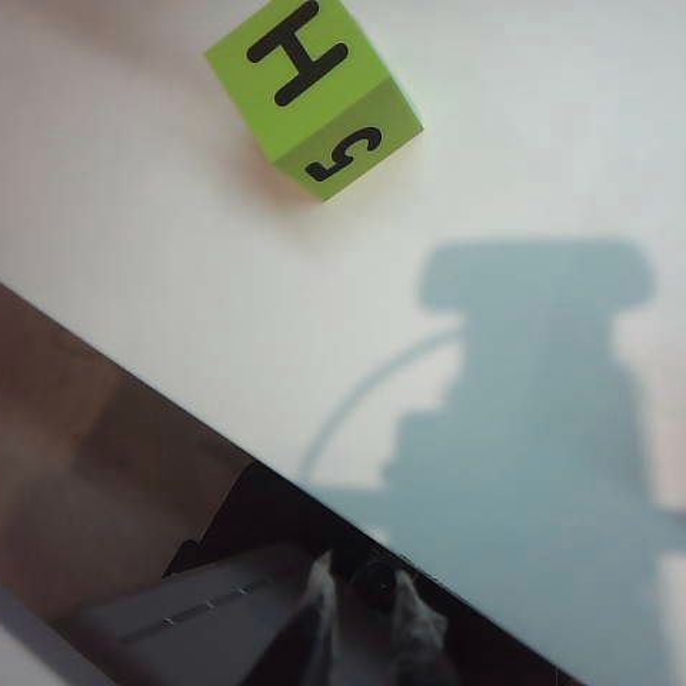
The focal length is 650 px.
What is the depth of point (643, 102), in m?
0.246
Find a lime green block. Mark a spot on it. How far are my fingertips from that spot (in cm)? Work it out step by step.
Where the fingertips would meet: at (360, 594), depth: about 9.6 cm
Lime green block: at (315, 93), depth: about 22.3 cm
Forward = object depth - fingertip depth = 22.3 - 9.6 = 12.7 cm
Right of the fingertips: about -2.7 cm
Down from the fingertips: about -12.2 cm
Distance = sqrt(forward^2 + right^2 + down^2) = sqrt(12.7^2 + (-2.7)^2 + (-12.2)^2) = 17.8 cm
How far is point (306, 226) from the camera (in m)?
0.274
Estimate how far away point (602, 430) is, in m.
0.242
